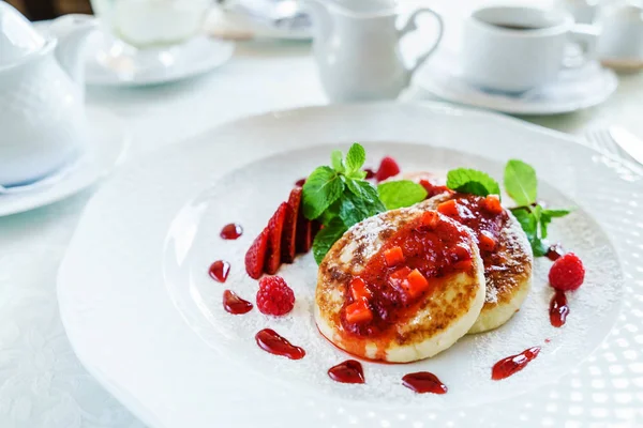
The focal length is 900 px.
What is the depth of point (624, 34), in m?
0.65
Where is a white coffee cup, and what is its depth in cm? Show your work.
Position in the image: (521, 46)
Endpoints: (462, 54), (597, 36)
Apparent size = √((597 − 462)² + (54 − 36)²) = 136 px
Actual size ≈ 8.9 cm
Depth = focal length × actual size / apparent size = 900 × 8.9 / 136 = 58.9 cm
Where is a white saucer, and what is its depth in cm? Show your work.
Position in the image: (526, 103)
Endpoints: (415, 81), (612, 92)
Apparent size = √((612 − 415)² + (92 − 81)²) = 197 px
Actual size ≈ 13.5 cm
Depth = focal length × actual size / apparent size = 900 × 13.5 / 197 = 61.7 cm
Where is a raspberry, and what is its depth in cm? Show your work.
Position in the image: (274, 296)
Endpoints: (265, 276), (284, 314)
Apparent size = √((284 − 265)² + (314 − 276)²) = 42 px
Actual size ≈ 2.0 cm
Depth = focal length × actual size / apparent size = 900 × 2.0 / 42 = 42.9 cm
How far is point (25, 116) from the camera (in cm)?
47.8
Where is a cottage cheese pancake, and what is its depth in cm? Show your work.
Position in the image: (401, 286)
Endpoints: (317, 322), (478, 254)
Apparent size = √((478 − 317)² + (322 − 254)²) = 175 px
Actual size ≈ 8.1 cm
Depth = focal length × actual size / apparent size = 900 × 8.1 / 175 = 41.7 cm
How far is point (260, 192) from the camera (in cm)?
52.0
